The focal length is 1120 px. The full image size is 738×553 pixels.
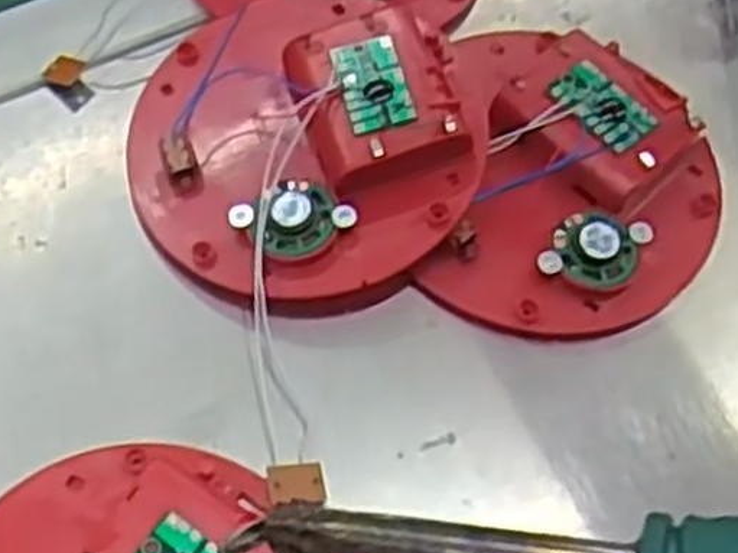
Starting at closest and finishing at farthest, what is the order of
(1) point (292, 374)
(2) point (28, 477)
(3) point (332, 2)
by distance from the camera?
(2) point (28, 477) < (1) point (292, 374) < (3) point (332, 2)

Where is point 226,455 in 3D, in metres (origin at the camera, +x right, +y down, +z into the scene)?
(-0.044, 0.055, 0.342)

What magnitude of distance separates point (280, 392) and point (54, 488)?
78mm

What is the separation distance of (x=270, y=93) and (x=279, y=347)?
93 millimetres

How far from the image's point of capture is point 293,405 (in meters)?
0.363

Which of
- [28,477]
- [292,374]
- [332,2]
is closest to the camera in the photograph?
[28,477]

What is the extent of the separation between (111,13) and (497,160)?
0.160 meters

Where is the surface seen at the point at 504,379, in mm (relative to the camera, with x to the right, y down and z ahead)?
(43, 33, 367)

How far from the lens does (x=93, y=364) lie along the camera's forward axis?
1.165 ft

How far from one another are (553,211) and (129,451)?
164mm

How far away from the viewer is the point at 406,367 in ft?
1.215

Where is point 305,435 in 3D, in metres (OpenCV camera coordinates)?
(-0.021, 0.051, 0.358)

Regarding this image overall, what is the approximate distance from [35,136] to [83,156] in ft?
0.070

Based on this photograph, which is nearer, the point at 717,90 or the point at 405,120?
the point at 405,120

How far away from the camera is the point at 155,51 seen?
0.422 m

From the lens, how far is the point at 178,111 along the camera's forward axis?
39.8 cm

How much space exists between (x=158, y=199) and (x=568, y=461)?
161mm

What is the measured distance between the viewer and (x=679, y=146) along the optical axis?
0.396 meters

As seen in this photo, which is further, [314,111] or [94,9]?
[94,9]

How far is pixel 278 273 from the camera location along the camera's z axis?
0.365 m

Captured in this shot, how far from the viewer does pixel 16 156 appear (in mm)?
394

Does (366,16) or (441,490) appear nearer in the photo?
(441,490)

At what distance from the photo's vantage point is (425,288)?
0.382 meters
